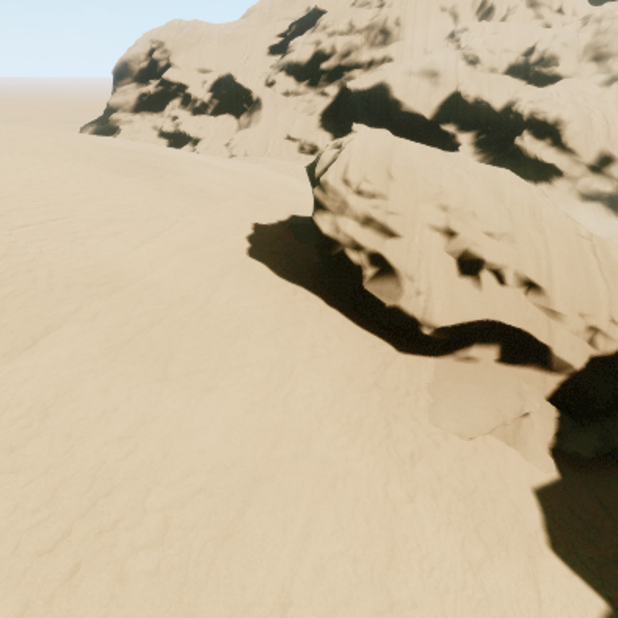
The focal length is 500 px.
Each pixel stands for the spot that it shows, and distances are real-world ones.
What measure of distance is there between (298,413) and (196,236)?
762 centimetres

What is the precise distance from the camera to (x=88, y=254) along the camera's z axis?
37.4 ft

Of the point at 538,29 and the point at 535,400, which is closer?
the point at 535,400

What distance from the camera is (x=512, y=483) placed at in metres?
8.95

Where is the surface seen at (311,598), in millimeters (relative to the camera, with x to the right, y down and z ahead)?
(27, 3283, 6291)

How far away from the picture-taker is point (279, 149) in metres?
46.3

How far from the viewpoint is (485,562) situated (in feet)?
24.4

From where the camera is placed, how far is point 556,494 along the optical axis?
9.08 m

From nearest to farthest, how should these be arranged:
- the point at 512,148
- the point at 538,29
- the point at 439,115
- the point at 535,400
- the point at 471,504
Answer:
the point at 471,504 < the point at 535,400 < the point at 512,148 < the point at 439,115 < the point at 538,29

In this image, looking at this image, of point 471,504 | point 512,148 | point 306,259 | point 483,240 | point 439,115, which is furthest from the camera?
point 439,115

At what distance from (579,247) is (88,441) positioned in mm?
11312

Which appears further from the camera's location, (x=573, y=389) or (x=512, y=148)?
(x=512, y=148)

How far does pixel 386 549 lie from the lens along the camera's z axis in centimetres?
716

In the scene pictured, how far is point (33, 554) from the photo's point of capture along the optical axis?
5827 millimetres

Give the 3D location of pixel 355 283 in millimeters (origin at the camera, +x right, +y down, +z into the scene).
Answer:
(1184, -727, 12877)

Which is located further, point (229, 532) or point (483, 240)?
point (483, 240)

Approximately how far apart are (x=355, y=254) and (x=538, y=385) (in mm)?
5086

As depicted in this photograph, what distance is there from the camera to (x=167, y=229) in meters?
14.4

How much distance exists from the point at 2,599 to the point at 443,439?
6.79m

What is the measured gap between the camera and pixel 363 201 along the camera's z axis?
12.4 metres

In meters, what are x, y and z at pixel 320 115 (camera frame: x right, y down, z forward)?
(1.17, -19.69, 48.56)

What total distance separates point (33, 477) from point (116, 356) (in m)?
2.50

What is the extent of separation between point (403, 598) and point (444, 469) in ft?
8.46
